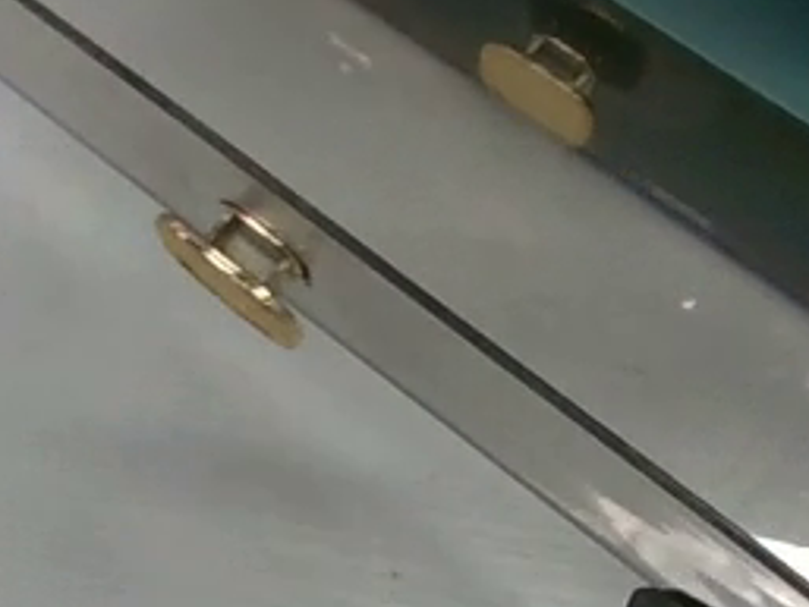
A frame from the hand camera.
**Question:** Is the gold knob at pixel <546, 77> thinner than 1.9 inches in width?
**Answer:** Yep.

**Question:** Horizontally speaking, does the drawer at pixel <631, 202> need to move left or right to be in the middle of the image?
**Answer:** Left.

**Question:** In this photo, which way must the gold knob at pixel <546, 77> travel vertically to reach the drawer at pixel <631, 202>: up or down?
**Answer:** Down.

